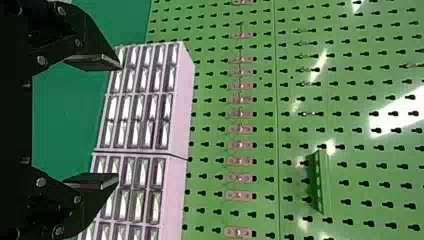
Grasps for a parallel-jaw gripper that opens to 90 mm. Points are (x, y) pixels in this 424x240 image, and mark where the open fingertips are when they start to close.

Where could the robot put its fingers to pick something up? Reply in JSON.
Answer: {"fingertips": [[309, 176], [332, 179]]}

